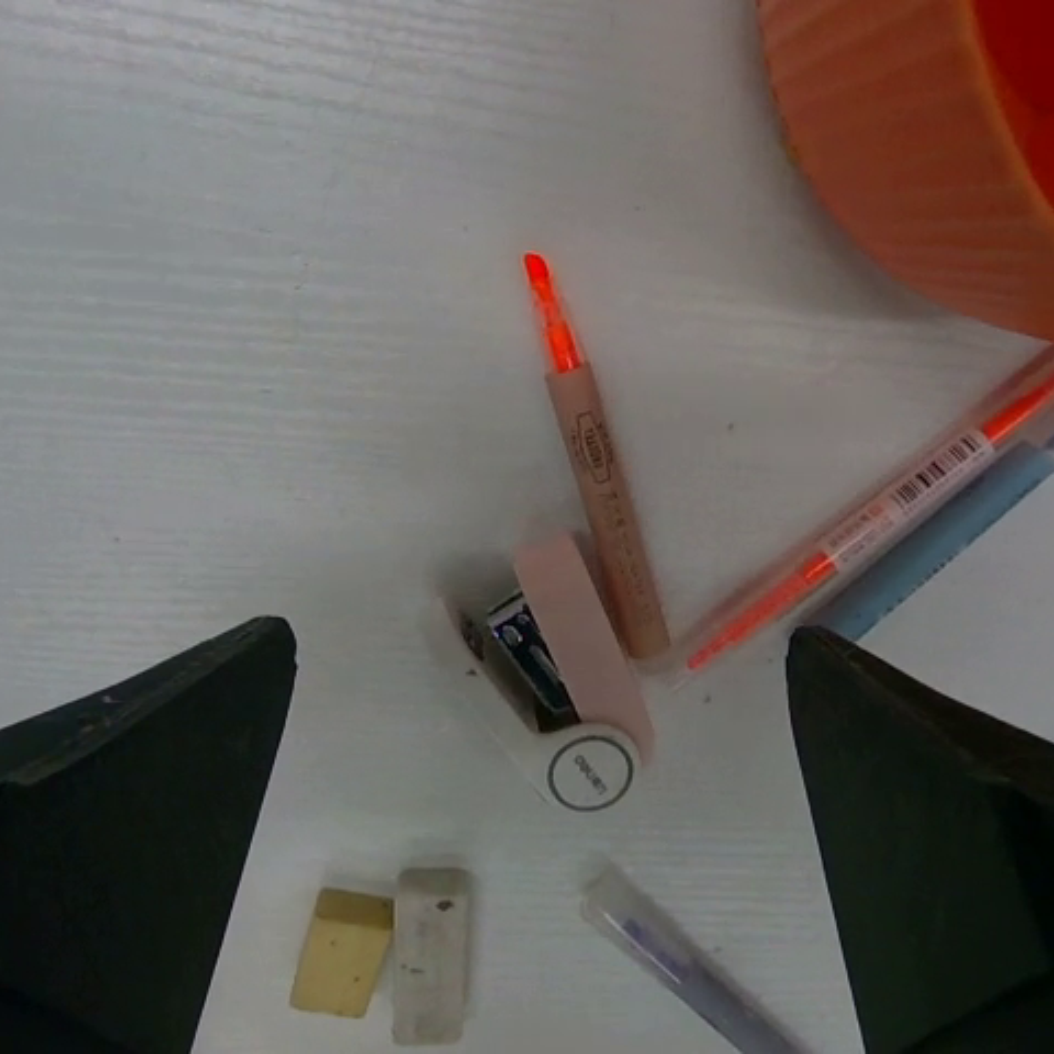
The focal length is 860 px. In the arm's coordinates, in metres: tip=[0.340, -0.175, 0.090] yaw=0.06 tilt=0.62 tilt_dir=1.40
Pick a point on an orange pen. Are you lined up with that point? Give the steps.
Orange pen: at (870, 528)
Where the gripper would land if lowered vertically: (501, 533)
Offset right in the image ≈ 0.093 m
Offset up in the image ≈ 0.000 m
Image right, in the arm's axes = (cos(yaw), sin(yaw)) = (cos(0.06), sin(0.06)) = (0.998, 0.060)
Image up, in the arm's axes = (-sin(yaw), cos(yaw)) = (-0.060, 0.998)
Move = offset right × image right + offset up × image up = 0.093 × (0.998, 0.060) + 0.000 × (-0.060, 0.998) = (0.093, 0.006) m
New position = tip + move = (0.340, -0.175) + (0.093, 0.006) = (0.433, -0.169) m
Length of the move = √(0.093² + 0.006²) = 0.093 m
Lined up (within 0.02 m)? 0.093 ≥ 0.02, so no
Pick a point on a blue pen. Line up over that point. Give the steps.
Blue pen: at (910, 565)
Where the gripper would land if lowered vertically: (501, 533)
Offset right in the image ≈ 0.104 m
Offset up in the image ≈ -0.009 m
Image right, in the arm's axes = (cos(yaw), sin(yaw)) = (cos(0.06), sin(0.06)) = (0.998, 0.060)
Image up, in the arm's axes = (-sin(yaw), cos(yaw)) = (-0.060, 0.998)
Move = offset right × image right + offset up × image up = 0.104 × (0.998, 0.060) + (-0.009) × (-0.060, 0.998) = (0.104, -0.003) m
New position = tip + move = (0.340, -0.175) + (0.104, -0.003) = (0.444, -0.178) m
Length of the move = √(0.104² + (-0.003)²) = 0.104 m
Lined up before the move (within 0.02 m)? 0.104 ≥ 0.02, so no
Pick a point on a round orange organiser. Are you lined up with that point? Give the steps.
Round orange organiser: at (1002, 163)
Where the gripper would land if lowered vertically: (501, 533)
Offset right in the image ≈ 0.054 m
Offset up in the image ≈ 0.074 m
Image right, in the arm's axes = (cos(yaw), sin(yaw)) = (cos(0.06), sin(0.06)) = (0.998, 0.060)
Image up, in the arm's axes = (-sin(yaw), cos(yaw)) = (-0.060, 0.998)
Move = offset right × image right + offset up × image up = 0.054 × (0.998, 0.060) + 0.074 × (-0.060, 0.998) = (0.049, 0.077) m
New position = tip + move = (0.340, -0.175) + (0.049, 0.077) = (0.389, -0.098) m
Length of the move = √(0.049² + 0.077²) = 0.091 m
Lined up (within 0.02 m)? 0.091 ≥ 0.02, so no
